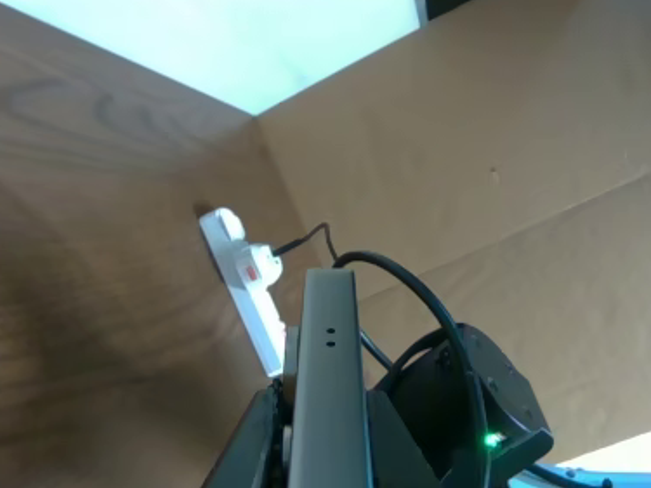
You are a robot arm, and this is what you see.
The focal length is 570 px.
Does point x=346, y=141 lie beyond 550 mm of the camera? (yes/no)
Yes.
Tell me how far into the scene the socket at x=245, y=263 sits, measured from the camera.
About 648 mm.
What's the camera's distance to the brown cardboard wall at x=561, y=169?
About 956 mm.
How far does the camera sit from the phone at x=330, y=377?
About 88 mm.
is point x=429, y=249 nearer to camera compared to point x=82, y=68
(yes/no)
No.
Distance of point x=216, y=132 from the lens?
About 855 mm.
Checking: how far is point x=502, y=63 from my camera right now?
About 970 mm.
How far does point x=578, y=202 lie from the point of view of this shot?
About 953 mm.
